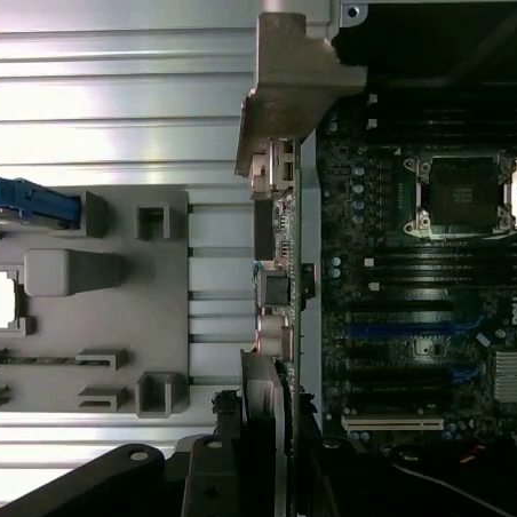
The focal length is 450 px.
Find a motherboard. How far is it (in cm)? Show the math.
Position in the image: (464, 195)
Opposite edges: (461, 91), (465, 439)
Size in pixels = sqrt((465 - 461)^2 + (439 - 91)^2) = 348 px
Physical size ≈ 30.4 cm
Depth = focal length * physical size / size in pixels = 450 * 30.4 / 348 = 39.3 cm
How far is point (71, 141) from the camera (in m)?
0.41
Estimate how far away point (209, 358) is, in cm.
41.7
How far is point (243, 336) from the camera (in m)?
0.41
